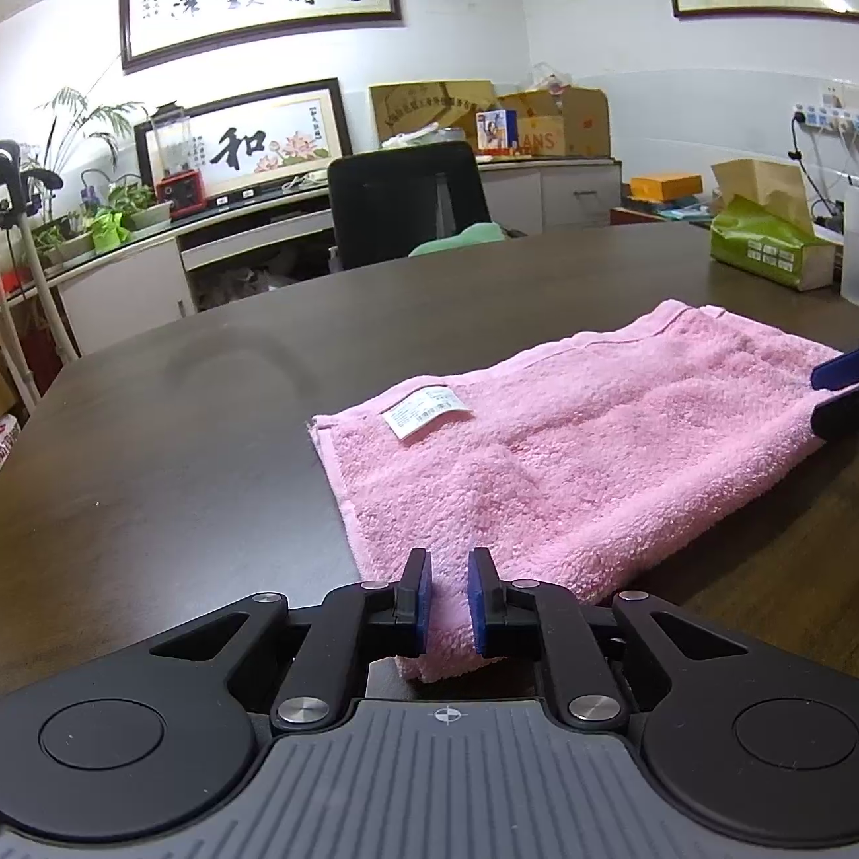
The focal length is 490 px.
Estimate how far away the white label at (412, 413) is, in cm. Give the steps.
Real size ≈ 3.9 cm
Edge pixels: (388, 424), (455, 395)
Apparent size = √((455 - 388)² + (424 - 395)²) = 73 px
Depth = focal length · real size / apparent size = 490 · 3.9 / 73 = 26.2 cm
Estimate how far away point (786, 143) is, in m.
1.036
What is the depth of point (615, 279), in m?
0.470
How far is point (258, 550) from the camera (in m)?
0.200
